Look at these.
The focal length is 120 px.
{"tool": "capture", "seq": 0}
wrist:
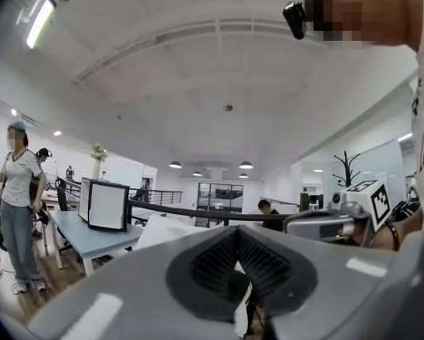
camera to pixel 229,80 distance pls around 2.41m
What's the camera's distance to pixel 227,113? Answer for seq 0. around 3.67m
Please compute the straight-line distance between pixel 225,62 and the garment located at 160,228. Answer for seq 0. around 2.80m
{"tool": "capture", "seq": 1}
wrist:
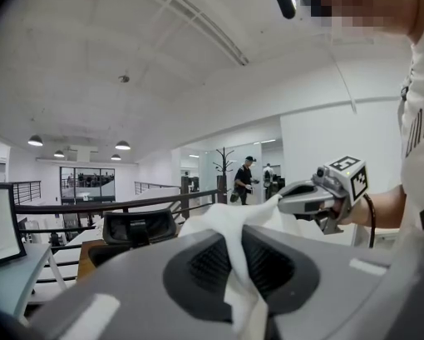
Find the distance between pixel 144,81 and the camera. around 2.64m
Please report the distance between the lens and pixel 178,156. around 4.39m
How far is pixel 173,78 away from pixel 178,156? around 2.48m
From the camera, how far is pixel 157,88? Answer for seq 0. around 2.85m
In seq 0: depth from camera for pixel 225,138 around 5.27m
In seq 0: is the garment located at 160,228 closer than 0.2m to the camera nope
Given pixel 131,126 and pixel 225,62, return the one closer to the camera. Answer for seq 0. pixel 225,62
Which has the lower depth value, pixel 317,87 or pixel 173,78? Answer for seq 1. pixel 317,87
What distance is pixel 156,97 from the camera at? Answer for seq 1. around 3.37m
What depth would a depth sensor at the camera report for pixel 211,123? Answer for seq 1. around 2.53m
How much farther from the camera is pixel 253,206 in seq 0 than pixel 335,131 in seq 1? 5.56m
